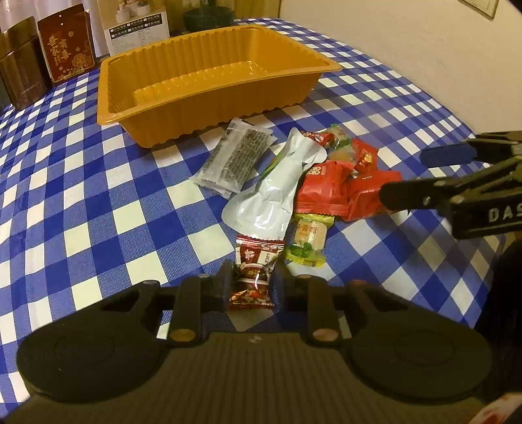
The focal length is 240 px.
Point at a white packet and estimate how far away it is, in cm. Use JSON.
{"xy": [223, 173], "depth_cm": 20.2}
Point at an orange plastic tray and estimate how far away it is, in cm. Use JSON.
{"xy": [175, 87], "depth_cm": 32.0}
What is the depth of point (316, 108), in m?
0.297
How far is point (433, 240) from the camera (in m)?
0.188
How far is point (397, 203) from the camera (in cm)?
13.6
